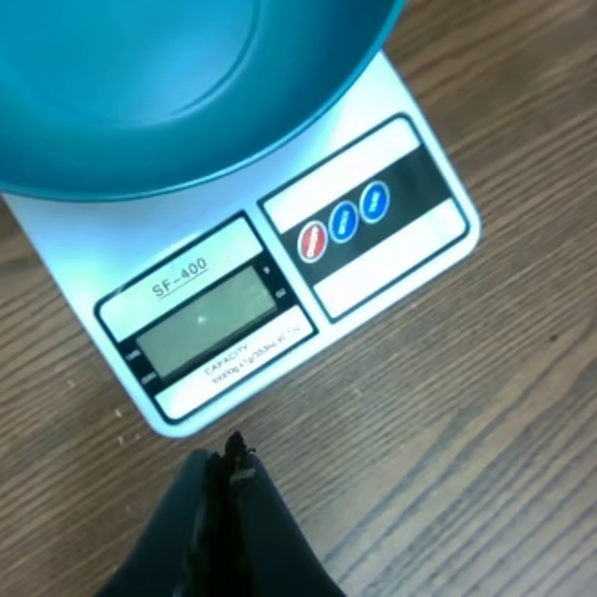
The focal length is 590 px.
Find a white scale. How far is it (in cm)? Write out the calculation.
Pixel: (222, 276)
Opposite edges: (84, 324), (422, 115)
Span in the image = √((422 − 84)² + (324 − 115)²) = 397 px
True span ≈ 15.1 cm
Distance from the camera = focal length × true span / span in the image = 590 × 15.1 / 397 = 22.4 cm
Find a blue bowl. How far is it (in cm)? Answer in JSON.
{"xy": [89, 71], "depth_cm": 20.5}
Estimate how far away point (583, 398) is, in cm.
24.5
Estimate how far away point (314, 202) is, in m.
0.224
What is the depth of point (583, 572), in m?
0.241
